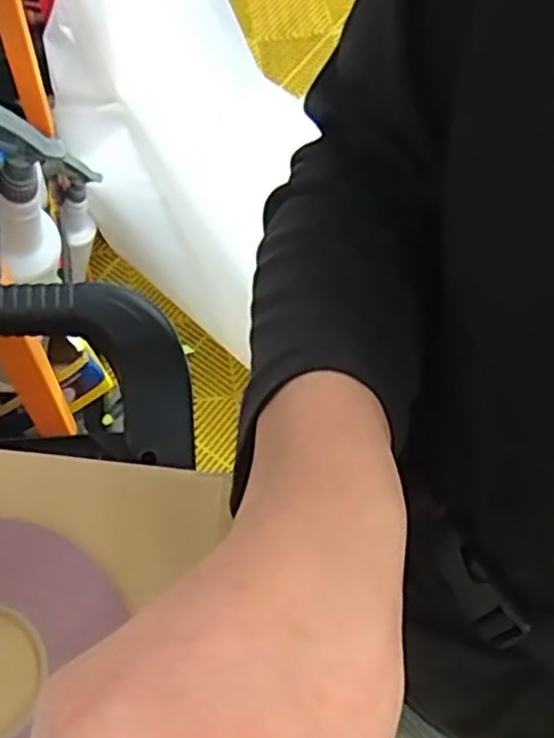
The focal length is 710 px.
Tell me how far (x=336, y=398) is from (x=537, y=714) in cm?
20.9

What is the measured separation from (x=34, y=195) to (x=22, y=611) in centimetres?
34.1

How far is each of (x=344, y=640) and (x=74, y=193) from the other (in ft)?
3.368

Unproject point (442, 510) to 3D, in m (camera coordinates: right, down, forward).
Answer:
(0.075, 0.070, 0.337)

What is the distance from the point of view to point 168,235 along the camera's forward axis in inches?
49.60

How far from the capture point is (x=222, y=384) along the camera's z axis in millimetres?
1553

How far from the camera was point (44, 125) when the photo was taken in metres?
1.206

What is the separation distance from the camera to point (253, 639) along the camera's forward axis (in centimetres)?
15.8

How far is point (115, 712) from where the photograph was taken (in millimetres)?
141

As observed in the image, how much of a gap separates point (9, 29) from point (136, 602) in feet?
2.880

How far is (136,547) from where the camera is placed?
0.424m

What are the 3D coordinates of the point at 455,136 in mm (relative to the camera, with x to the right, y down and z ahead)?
(58, -75, 271)

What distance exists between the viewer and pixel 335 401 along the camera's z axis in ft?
0.777

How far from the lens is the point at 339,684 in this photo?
6.08 inches

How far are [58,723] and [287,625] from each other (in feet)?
0.189

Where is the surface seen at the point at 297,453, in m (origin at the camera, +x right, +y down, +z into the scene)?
(0.005, 0.028, 0.219)

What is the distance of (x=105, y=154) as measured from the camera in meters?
1.092
